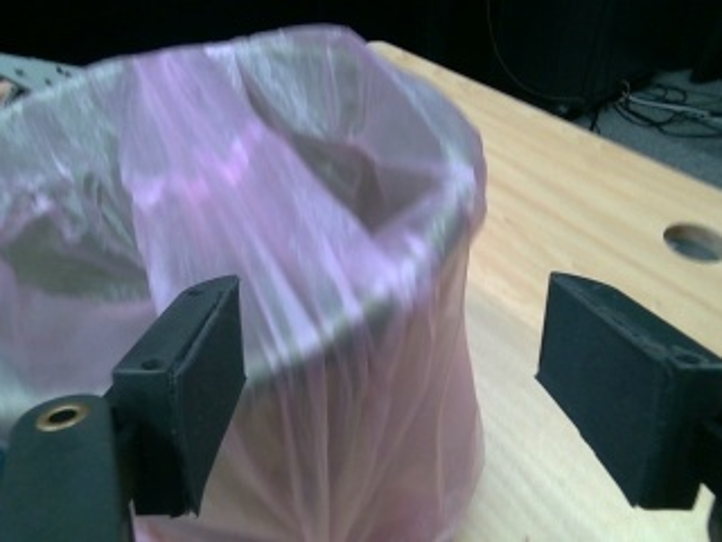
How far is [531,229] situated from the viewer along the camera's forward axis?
1.448 feet

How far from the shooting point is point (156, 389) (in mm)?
64

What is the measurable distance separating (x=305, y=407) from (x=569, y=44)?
1780 mm

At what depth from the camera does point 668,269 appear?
1.307 ft

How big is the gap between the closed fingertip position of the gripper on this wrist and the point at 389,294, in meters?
0.025

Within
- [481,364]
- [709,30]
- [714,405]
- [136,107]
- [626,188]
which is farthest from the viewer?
[709,30]

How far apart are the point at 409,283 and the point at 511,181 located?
15.29 inches

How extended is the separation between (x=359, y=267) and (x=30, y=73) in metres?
0.385

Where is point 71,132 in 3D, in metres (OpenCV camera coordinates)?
(-0.133, -0.064, 0.221)

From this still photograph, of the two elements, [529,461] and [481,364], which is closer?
[529,461]

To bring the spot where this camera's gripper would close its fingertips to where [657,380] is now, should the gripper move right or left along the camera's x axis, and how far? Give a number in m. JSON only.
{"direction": "right", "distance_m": 0.035}

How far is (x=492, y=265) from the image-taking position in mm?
412

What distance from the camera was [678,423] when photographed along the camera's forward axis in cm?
6.8

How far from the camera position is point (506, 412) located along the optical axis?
0.318 metres

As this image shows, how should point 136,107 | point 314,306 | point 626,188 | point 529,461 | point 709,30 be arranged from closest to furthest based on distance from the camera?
1. point 314,306
2. point 136,107
3. point 529,461
4. point 626,188
5. point 709,30

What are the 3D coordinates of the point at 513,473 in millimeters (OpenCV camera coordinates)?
(90, 119, 291)

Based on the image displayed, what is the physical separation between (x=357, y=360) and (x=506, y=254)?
311 mm

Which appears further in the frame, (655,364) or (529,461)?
(529,461)

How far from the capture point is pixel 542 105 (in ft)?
5.781

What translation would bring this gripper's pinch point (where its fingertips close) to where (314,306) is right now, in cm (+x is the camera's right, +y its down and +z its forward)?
(-2.0, 0.3, 2.5)

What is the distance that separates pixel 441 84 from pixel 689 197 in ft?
1.074

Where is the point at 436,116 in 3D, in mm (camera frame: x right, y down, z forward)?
(28, -58, 186)

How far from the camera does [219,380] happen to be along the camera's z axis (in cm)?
8.1

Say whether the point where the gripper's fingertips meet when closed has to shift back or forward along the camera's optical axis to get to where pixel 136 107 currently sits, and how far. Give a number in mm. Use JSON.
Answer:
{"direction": "forward", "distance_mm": 108}

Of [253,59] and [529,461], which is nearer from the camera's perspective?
[253,59]

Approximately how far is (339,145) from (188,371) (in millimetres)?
184

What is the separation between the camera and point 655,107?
1846mm
